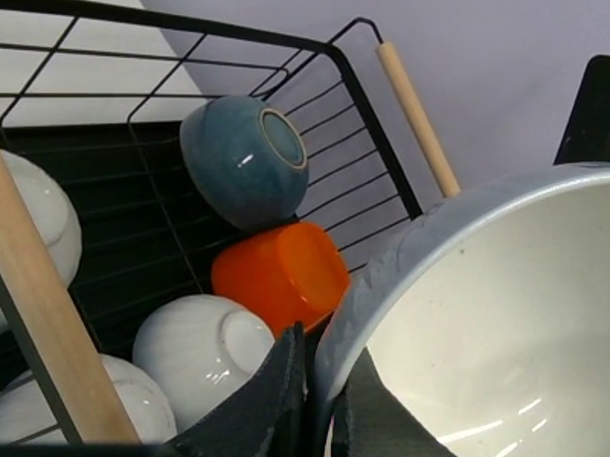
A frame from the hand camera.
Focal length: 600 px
Relative to the camera, the point at (124, 20) sits at a depth of 42 cm.
In this image, the depth of the point at (287, 215) is roughly 58 cm.
The point at (151, 430) lies at roughly 36 cm from the camera.
Of the two, the point at (505, 209) and the point at (528, 335), the farther is the point at (528, 335).
The point at (235, 428) sits 8 cm from the camera.
